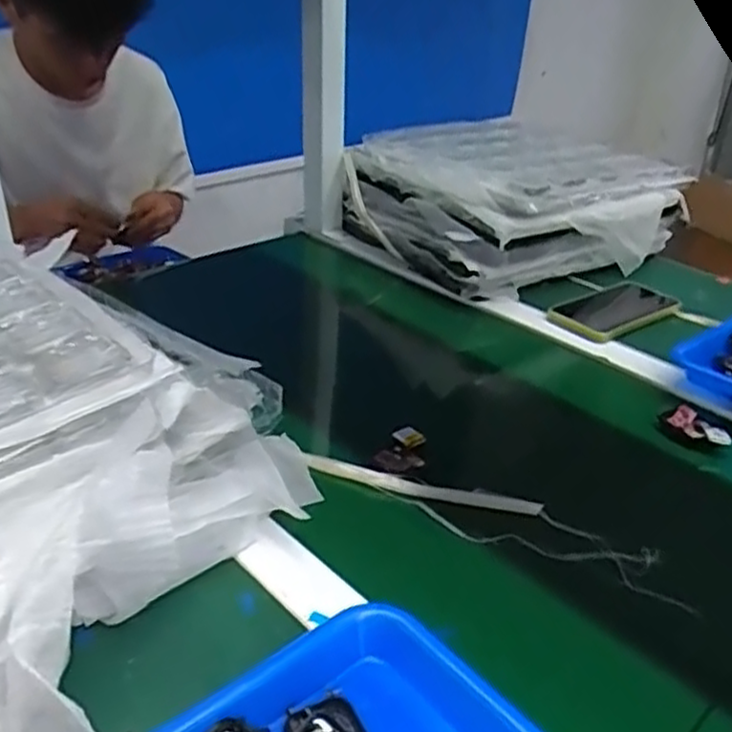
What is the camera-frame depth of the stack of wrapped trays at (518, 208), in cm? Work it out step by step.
Edges: (343, 201), (692, 181)
True size across the view ≈ 47.2 cm
Size in the image = √((692 − 343)² + (201 − 181)²) = 350 px
Focal length ≈ 740 px
Distance from the camera = focal length × true size / size in the image = 740 × 47.2 / 350 = 99.8 cm
